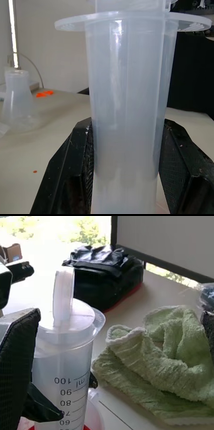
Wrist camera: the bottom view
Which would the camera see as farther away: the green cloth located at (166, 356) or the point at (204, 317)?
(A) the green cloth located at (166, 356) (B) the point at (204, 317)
A
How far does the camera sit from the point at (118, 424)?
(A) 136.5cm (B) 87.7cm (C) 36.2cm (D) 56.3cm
C
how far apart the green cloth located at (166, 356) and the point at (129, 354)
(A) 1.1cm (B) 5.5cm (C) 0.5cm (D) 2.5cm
B
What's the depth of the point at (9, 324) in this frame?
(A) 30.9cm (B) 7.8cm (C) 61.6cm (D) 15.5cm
B
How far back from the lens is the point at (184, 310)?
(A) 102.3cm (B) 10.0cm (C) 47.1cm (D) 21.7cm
C
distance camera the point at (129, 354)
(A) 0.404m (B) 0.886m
A
